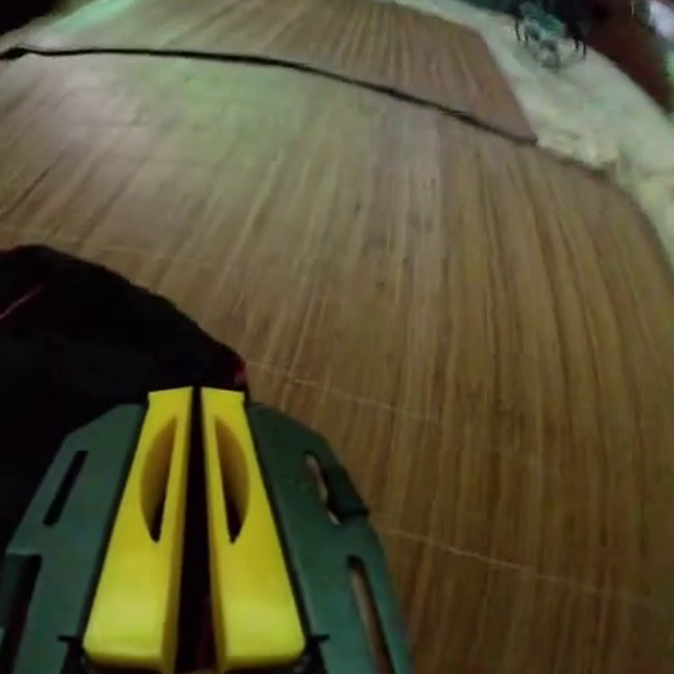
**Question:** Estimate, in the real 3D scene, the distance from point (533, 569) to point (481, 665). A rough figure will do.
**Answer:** 58 millimeters.

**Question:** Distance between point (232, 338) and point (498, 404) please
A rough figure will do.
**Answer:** 161 millimeters.

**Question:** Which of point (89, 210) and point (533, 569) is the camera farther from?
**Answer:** Point (89, 210).

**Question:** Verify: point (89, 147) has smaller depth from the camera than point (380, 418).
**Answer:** No.

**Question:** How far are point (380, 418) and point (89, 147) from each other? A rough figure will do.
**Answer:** 324 millimeters.

